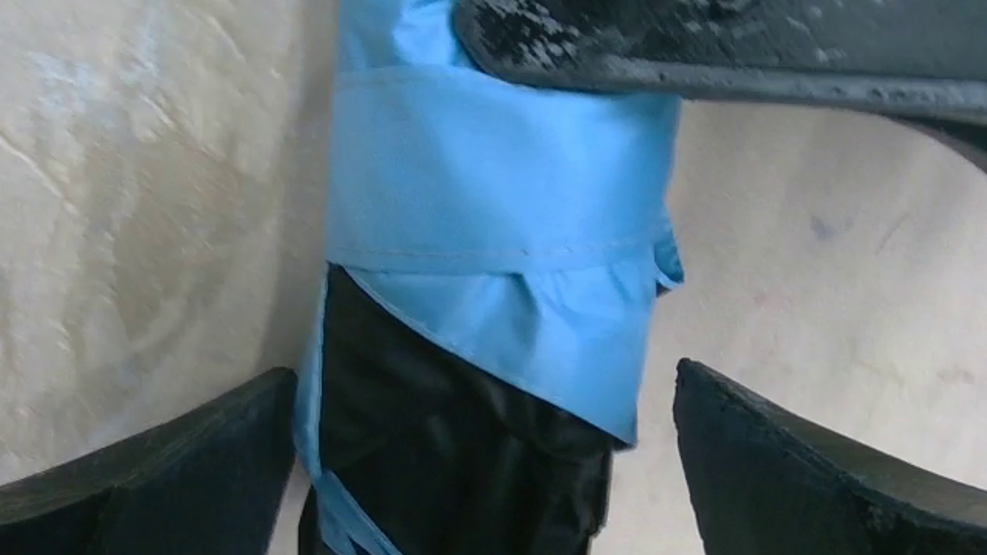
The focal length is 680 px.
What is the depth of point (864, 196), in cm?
21.5
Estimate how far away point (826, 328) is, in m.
0.228
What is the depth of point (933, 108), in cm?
8.8
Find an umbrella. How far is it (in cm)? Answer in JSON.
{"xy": [504, 260], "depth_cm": 11.0}
